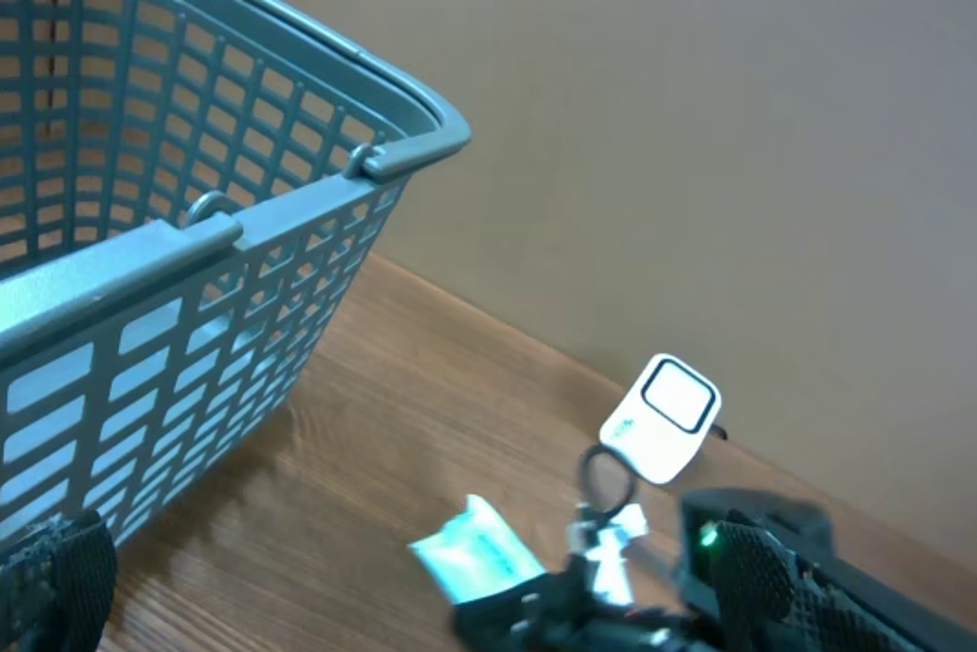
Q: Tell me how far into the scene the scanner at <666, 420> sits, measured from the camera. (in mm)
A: 619 millimeters
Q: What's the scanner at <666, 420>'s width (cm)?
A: 8.7 centimeters
